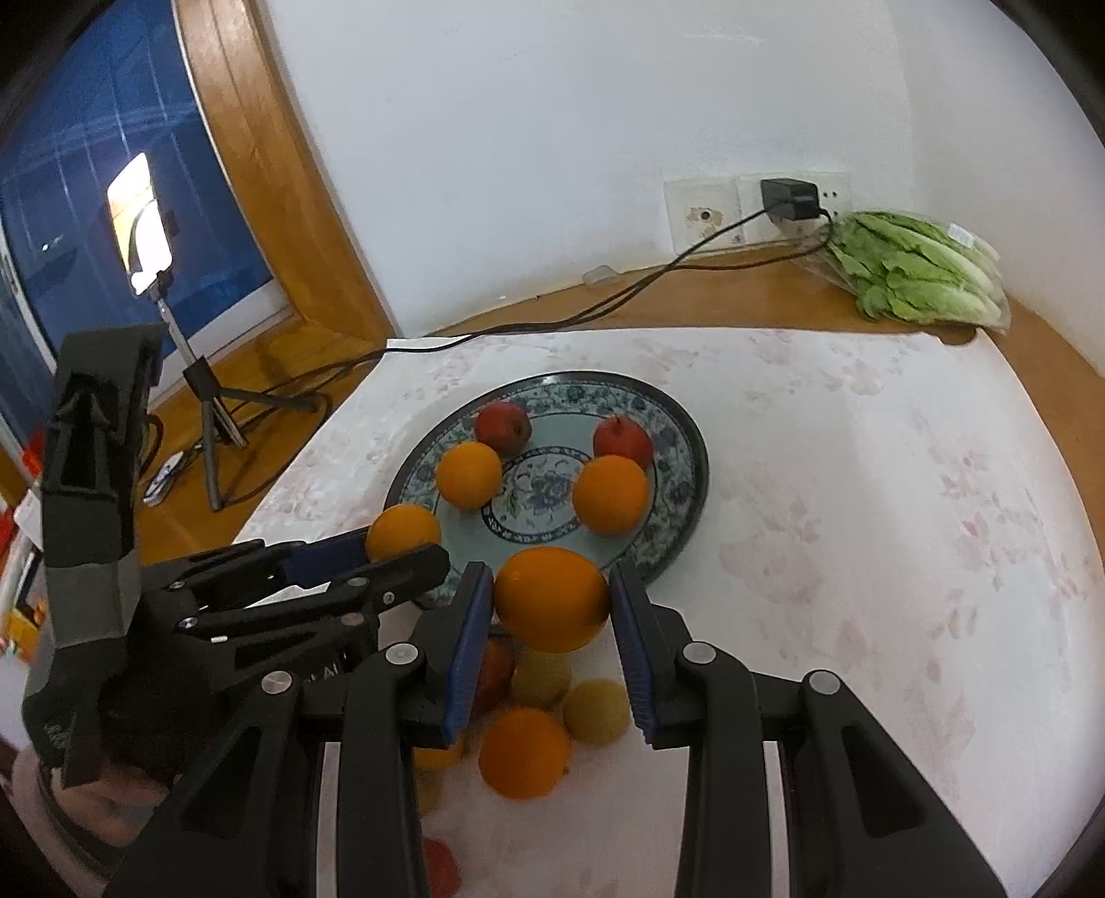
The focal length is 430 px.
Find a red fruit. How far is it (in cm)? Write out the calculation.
Location: (619, 434)
Opposite edges: (594, 432), (653, 448)
Apparent span = √((653 − 594)² + (448 − 432)²) = 61 px
Real span ≈ 3.0 cm
Distance = focal length × real span / apparent span = 430 × 3.0 / 61 = 21.1 cm
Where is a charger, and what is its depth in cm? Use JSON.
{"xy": [788, 197], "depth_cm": 32.2}
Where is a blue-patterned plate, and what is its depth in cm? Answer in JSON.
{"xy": [531, 512], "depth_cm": 22.0}
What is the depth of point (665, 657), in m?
0.077
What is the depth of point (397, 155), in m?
0.319
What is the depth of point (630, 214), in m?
0.396
